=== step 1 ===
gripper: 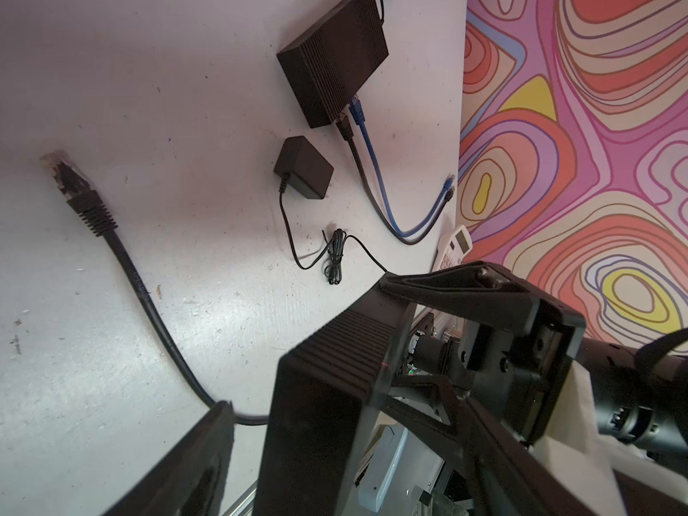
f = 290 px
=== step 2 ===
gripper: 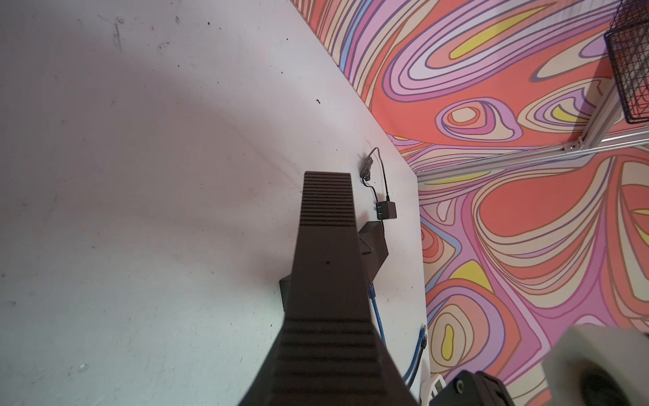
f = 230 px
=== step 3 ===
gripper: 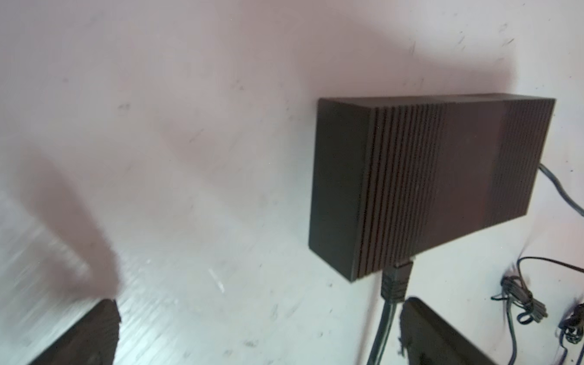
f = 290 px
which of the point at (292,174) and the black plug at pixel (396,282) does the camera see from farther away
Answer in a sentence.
Ranking the point at (292,174) and the black plug at pixel (396,282) by depth, the farther comes out as the black plug at pixel (396,282).
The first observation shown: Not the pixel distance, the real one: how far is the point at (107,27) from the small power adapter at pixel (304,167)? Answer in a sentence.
Going straight from the point at (107,27) to the small power adapter at pixel (304,167) covers 0.146 m.
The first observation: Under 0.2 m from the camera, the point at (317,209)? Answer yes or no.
no
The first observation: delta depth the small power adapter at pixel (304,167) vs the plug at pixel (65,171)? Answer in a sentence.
The range offset of the small power adapter at pixel (304,167) beyond the plug at pixel (65,171) is 0.108 m.
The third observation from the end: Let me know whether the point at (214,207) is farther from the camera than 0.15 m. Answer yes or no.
yes
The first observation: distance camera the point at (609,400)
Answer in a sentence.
Looking through the camera, the point at (609,400) is about 0.158 m away.
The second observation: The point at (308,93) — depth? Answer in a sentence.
The point at (308,93) appears at a camera distance of 0.331 m.
